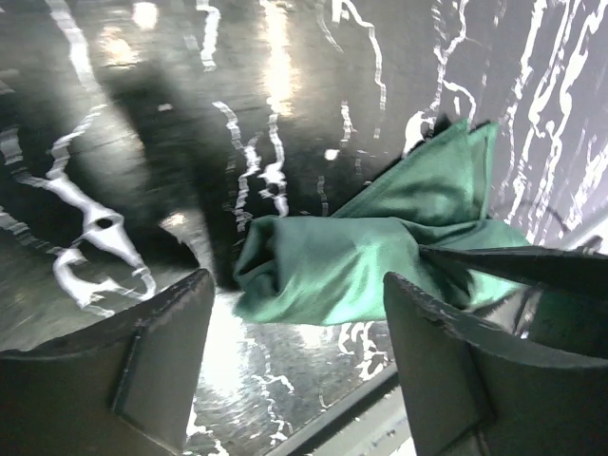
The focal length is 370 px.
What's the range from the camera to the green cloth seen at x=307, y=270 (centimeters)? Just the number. 15.5
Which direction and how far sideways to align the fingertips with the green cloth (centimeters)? right: 0.3
